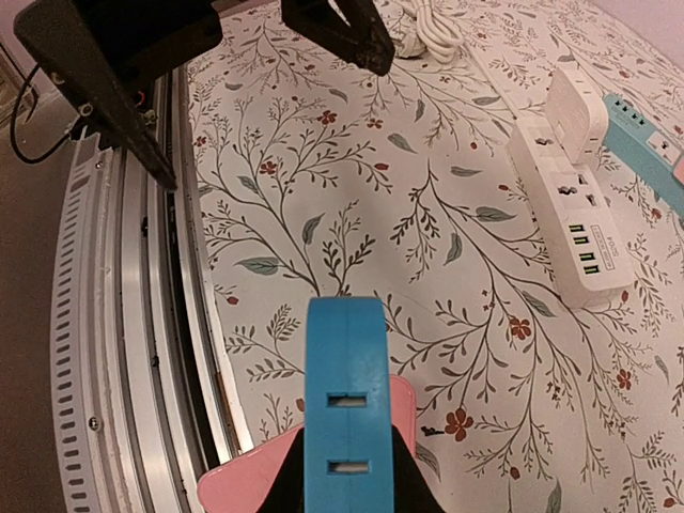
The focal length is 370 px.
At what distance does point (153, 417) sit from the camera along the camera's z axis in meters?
0.21

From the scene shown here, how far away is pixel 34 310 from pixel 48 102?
1.480 ft

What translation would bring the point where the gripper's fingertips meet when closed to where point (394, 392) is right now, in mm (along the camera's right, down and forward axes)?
(25, 19, 87)

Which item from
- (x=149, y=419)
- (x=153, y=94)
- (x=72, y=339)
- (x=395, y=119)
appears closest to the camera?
(x=149, y=419)

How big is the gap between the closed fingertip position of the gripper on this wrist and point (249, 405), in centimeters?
13.9

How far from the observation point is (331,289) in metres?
0.24

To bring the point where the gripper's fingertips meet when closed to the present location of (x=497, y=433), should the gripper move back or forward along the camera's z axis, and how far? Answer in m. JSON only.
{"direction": "forward", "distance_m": 0.092}

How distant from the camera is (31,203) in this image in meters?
0.34

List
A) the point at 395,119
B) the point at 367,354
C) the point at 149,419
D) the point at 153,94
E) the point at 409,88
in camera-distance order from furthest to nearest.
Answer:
1. the point at 153,94
2. the point at 409,88
3. the point at 395,119
4. the point at 149,419
5. the point at 367,354

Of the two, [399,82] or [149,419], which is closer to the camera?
[149,419]

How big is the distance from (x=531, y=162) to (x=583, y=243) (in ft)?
0.25

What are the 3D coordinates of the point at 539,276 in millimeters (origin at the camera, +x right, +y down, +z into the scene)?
(137, 15, 230)

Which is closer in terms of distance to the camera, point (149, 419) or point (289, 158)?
point (149, 419)

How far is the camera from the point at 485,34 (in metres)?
0.39

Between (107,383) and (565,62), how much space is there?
0.58 metres

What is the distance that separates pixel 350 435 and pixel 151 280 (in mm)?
254

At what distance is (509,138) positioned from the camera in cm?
29.4

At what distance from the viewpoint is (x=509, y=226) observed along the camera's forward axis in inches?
9.90

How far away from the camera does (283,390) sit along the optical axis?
0.701 ft

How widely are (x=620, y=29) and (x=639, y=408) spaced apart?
0.59m

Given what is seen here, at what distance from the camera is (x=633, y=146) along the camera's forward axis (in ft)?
0.83

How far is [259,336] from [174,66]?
0.554ft

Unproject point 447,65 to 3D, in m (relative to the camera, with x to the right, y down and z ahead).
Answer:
(0.114, -0.208, 0.355)

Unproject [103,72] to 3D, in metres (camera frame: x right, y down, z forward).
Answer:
(-0.066, -0.050, 0.076)

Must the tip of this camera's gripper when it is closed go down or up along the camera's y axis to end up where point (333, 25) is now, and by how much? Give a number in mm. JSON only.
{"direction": "up", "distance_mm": 142}

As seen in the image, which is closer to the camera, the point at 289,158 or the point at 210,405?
the point at 210,405

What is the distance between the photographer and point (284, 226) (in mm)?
272
